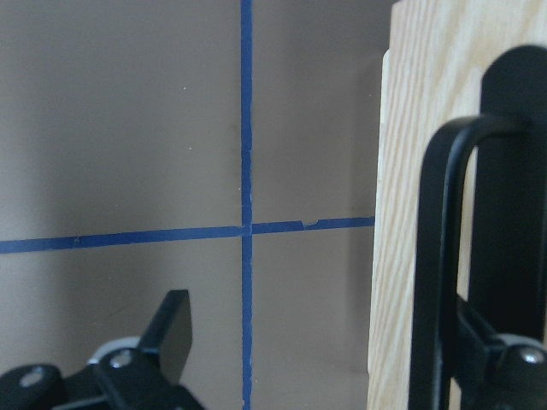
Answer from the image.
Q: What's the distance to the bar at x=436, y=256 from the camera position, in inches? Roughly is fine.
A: approximately 5 in
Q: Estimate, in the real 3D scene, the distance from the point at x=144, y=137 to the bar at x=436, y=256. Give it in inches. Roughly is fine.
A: approximately 10 in
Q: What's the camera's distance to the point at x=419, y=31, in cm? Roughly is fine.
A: approximately 23 cm
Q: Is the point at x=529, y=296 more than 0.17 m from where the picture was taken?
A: no
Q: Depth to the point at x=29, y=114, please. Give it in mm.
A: approximately 294 mm
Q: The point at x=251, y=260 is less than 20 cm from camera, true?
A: no
